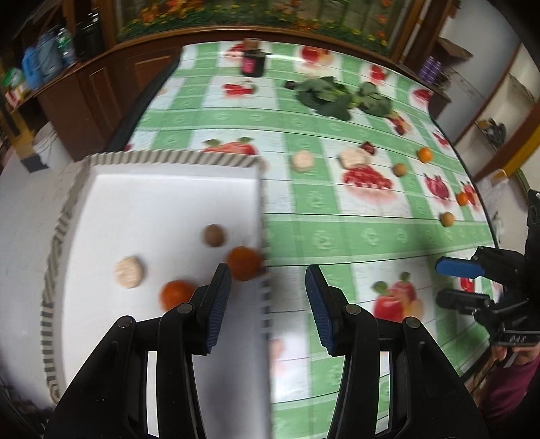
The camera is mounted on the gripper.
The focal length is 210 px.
Is pulling the pale rough fruit near (128, 272) to the left in the photo a way to move it away from the brown round fruit near (213, 235)?
[a] yes
[b] no
Answer:
[a] yes
If the image were flipped so that left becomes right, which side of the pale rough fruit near (128, 272) would the dark jar near (253, 62) be on, right or left?
[a] right
[b] left
Answer:
[b] left
To make 'the pale rough fruit near (128, 272) is ___ the camera than the dark jar near (253, 62)' true, which would you put in the blank, farther from or closer to?
[a] farther from
[b] closer to
Answer:
[b] closer to
If a fog effect that thickens with distance were added to this image, which of the brown round fruit near (213, 235) or the dark jar near (253, 62) would look more washed out?
[a] the dark jar
[b] the brown round fruit
Answer:
[a] the dark jar
